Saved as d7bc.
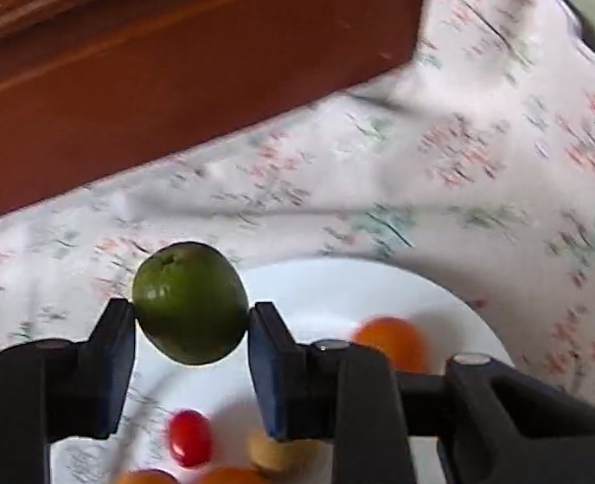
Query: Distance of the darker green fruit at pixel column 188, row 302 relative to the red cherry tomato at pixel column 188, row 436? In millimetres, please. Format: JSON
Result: {"value_mm": 139}
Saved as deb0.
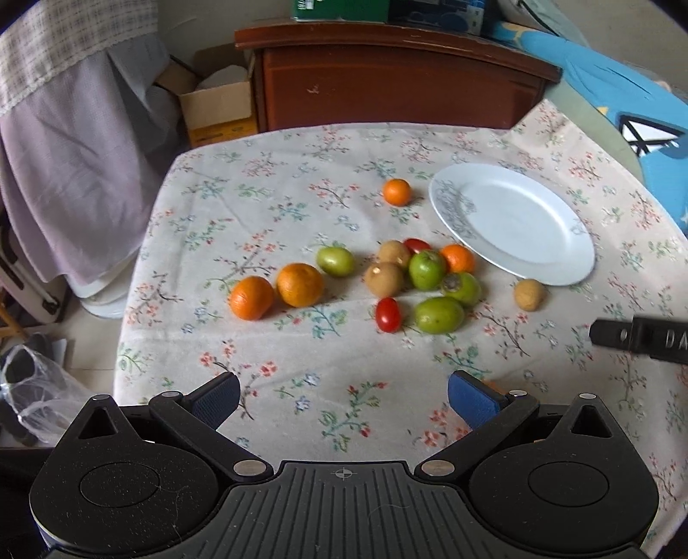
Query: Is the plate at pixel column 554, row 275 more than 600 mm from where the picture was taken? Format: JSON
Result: {"value": false}
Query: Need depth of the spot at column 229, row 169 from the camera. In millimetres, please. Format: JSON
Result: {"value_mm": 358}
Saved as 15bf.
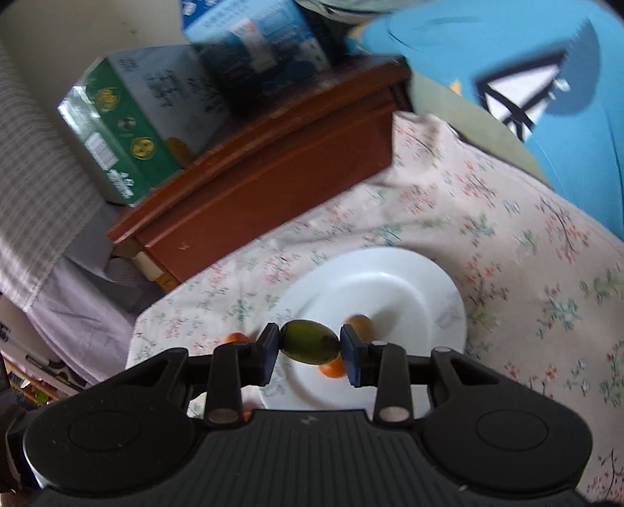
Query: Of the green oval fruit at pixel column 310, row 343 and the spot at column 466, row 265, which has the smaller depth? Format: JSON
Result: {"value": "green oval fruit at pixel column 310, row 343"}
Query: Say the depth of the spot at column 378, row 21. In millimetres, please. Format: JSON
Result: {"value_mm": 290}
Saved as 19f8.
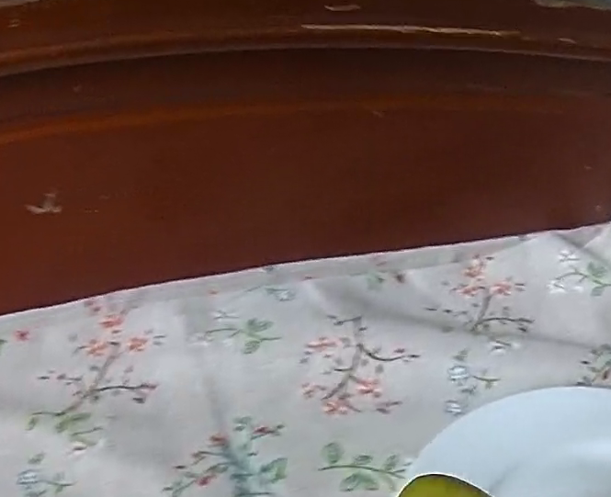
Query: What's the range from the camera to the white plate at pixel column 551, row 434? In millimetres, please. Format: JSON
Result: {"value_mm": 284}
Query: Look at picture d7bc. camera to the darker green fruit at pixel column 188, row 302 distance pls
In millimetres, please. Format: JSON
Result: {"value_mm": 139}
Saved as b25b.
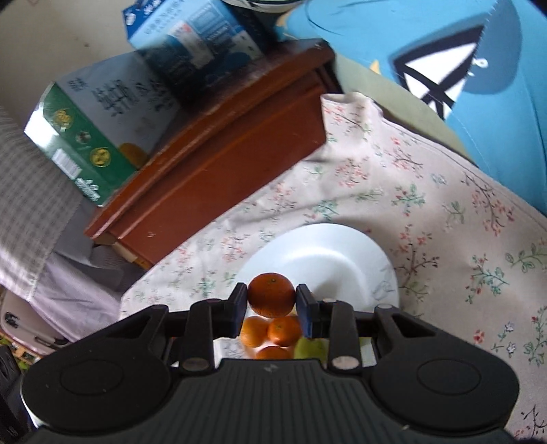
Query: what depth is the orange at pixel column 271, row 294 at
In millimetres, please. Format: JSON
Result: {"value_mm": 137}
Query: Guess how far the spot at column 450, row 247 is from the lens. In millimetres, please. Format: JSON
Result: {"value_mm": 199}
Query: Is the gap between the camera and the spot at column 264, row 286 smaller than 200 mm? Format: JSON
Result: {"value": true}
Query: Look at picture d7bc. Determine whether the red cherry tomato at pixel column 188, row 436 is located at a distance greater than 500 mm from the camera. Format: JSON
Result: {"value": false}
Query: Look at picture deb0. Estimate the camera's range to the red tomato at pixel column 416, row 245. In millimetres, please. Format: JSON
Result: {"value_mm": 263}
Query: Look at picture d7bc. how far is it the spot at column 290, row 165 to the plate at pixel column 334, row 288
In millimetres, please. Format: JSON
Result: {"value_mm": 109}
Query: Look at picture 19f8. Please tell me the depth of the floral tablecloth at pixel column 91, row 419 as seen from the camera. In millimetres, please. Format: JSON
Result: {"value_mm": 289}
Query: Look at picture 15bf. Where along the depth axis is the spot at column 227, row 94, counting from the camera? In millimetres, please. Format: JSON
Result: {"value_mm": 522}
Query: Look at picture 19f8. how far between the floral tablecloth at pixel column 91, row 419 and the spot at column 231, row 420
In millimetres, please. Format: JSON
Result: {"value_mm": 64}
